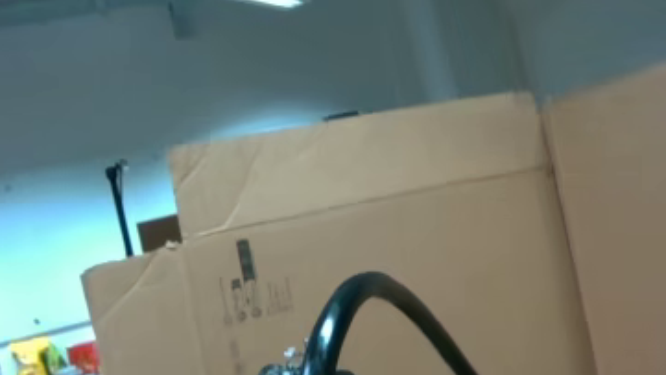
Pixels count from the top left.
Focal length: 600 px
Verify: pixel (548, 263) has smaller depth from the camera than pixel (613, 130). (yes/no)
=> No
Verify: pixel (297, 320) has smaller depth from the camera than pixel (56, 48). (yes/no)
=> Yes
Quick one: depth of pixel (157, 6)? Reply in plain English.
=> Looks like 4.13 m.
